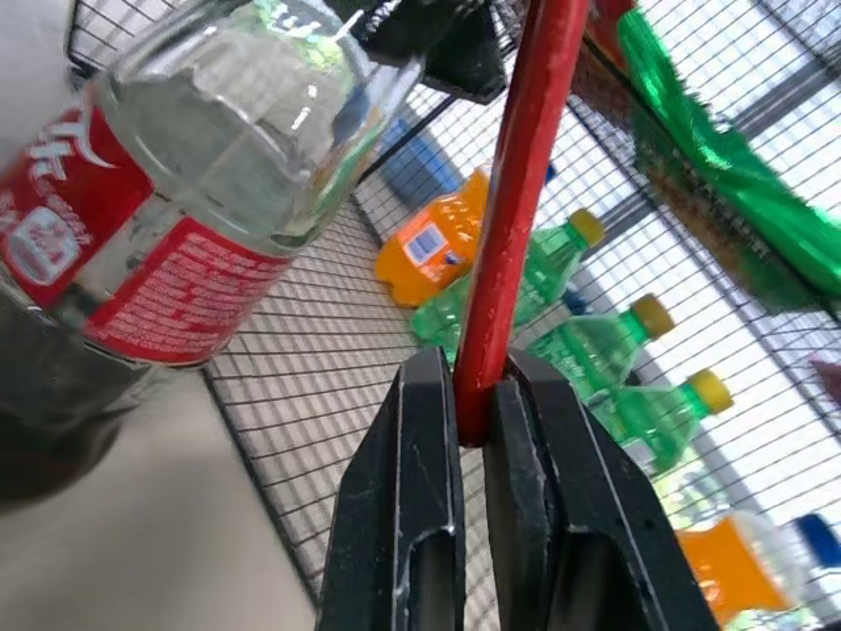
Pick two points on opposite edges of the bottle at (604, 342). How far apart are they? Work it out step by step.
Real span ~ 5.2 cm
Edge pixels: (587, 316), (627, 376)
Span in pixels = sqrt((627 - 587)**2 + (376 - 316)**2) = 72 px
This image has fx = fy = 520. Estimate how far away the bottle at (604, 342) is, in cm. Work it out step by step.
Distance from the camera = focal length * real span / span in pixels = 520 * 5.2 / 72 = 37.6 cm
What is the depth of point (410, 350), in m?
0.411
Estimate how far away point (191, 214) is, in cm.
10.1
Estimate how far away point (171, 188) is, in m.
0.099
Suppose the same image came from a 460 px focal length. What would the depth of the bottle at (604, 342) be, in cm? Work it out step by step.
Distance from the camera = focal length * real span / span in pixels = 460 * 5.2 / 72 = 33.2 cm
